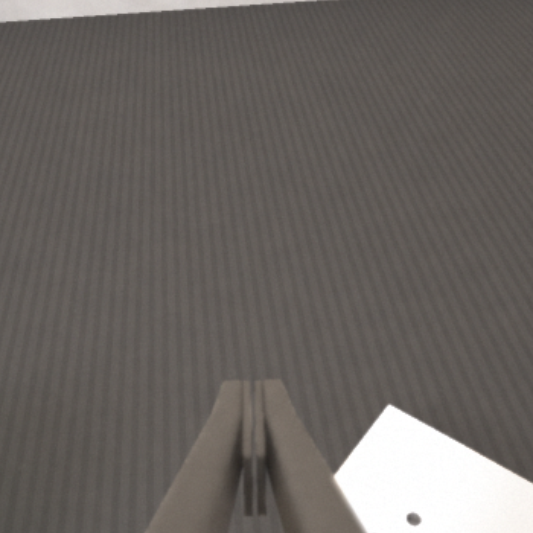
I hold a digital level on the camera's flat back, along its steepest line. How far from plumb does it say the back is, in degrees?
41 degrees

